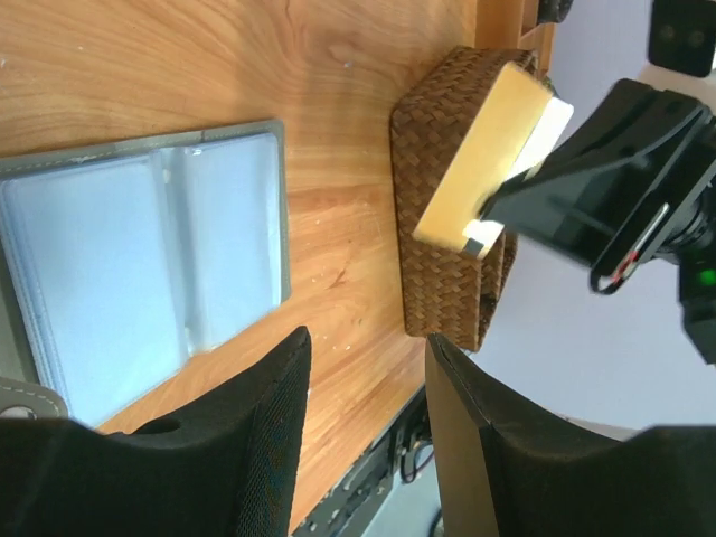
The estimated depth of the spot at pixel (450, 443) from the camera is 9.8cm.
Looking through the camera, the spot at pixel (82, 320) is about 17.0cm away.
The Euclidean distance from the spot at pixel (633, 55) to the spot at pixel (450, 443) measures 81.0cm.
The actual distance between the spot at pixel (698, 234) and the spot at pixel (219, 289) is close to 28.8cm.
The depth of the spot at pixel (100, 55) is 16.8cm.
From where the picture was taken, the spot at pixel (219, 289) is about 23.2cm away.
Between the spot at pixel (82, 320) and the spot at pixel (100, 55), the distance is 9.2cm.
